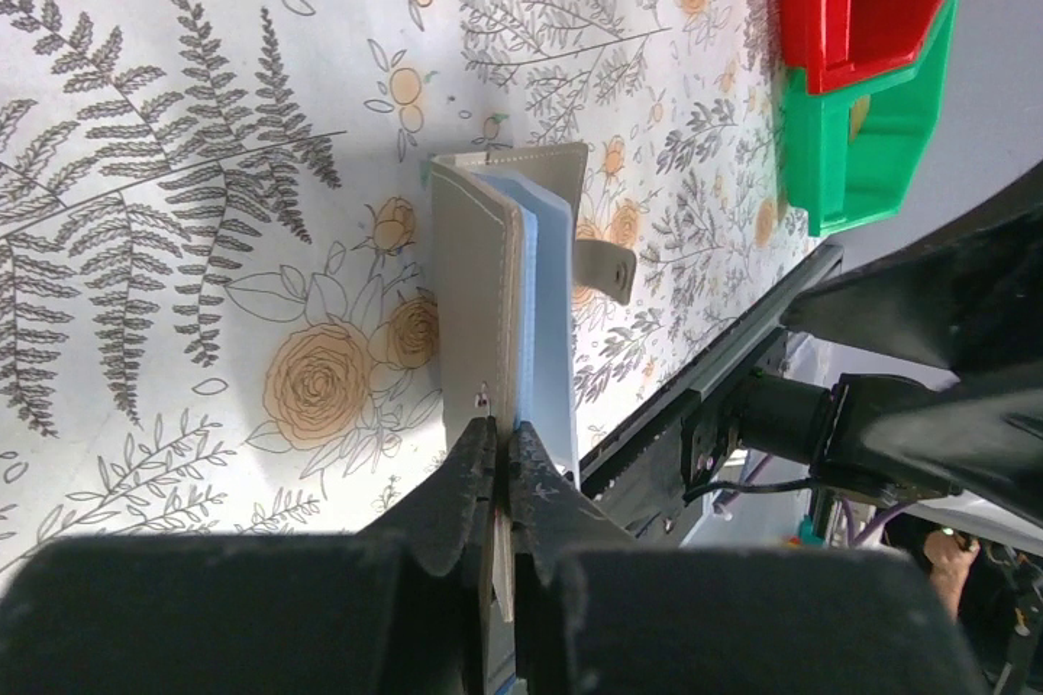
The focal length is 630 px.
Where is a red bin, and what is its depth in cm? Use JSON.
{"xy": [851, 39], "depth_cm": 43.4}
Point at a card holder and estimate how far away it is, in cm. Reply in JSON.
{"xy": [513, 261], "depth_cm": 12.5}
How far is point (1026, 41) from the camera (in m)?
0.55
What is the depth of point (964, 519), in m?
0.63
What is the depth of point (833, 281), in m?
0.21
